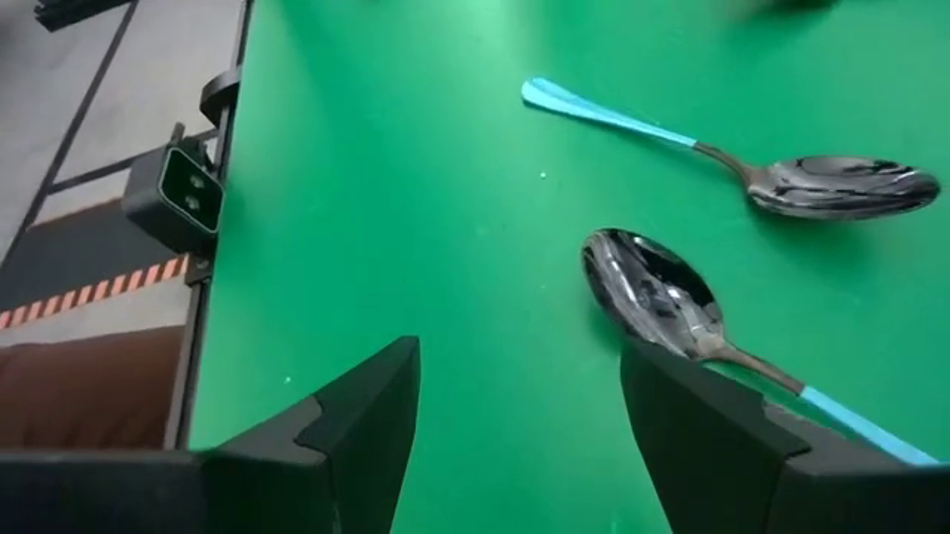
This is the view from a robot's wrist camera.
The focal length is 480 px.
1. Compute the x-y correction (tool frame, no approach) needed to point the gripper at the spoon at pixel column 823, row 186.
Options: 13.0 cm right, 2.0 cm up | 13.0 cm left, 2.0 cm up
13.0 cm right, 2.0 cm up
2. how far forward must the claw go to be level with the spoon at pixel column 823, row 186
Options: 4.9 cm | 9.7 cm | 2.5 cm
9.7 cm
